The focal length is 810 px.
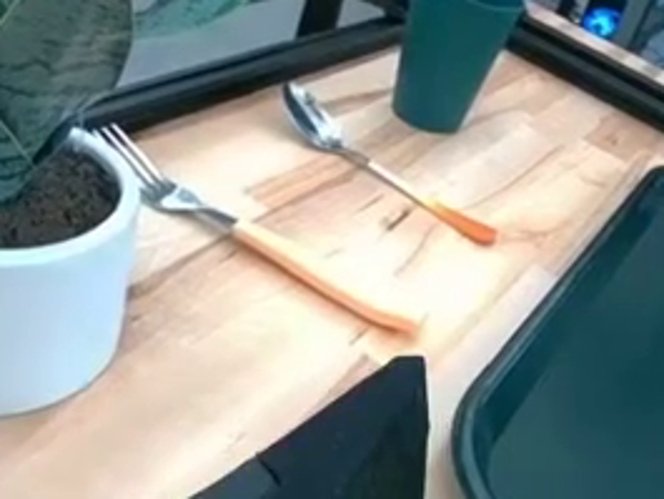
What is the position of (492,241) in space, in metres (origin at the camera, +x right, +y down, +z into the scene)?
(0.102, -0.005, 0.508)

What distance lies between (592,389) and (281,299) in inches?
6.60

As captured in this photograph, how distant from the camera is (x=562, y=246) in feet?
1.721

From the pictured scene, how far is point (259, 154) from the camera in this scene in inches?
20.59

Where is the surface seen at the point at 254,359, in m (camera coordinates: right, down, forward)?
(-0.033, 0.050, 0.383)

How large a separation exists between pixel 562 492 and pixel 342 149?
0.930 ft

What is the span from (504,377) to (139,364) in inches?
6.40

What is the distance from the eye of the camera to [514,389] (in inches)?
15.39

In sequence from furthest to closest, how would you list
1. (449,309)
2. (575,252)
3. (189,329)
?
(575,252)
(449,309)
(189,329)

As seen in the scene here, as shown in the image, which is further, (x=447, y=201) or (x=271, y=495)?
(x=447, y=201)

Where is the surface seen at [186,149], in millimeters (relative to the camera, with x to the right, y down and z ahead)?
(-83, -60, 508)

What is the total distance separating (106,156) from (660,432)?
0.294 metres

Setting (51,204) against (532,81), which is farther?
(532,81)

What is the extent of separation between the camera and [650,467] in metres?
0.377

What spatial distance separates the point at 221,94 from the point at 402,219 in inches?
6.01

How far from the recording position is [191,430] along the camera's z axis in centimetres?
34.4

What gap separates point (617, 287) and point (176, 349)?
0.279 meters

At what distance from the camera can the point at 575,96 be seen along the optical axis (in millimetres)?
752

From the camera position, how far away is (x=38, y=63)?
0.840ft

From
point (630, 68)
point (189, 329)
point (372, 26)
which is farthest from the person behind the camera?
point (630, 68)

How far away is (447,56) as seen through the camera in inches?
22.34

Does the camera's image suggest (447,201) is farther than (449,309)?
Yes

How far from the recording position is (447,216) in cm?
51.9
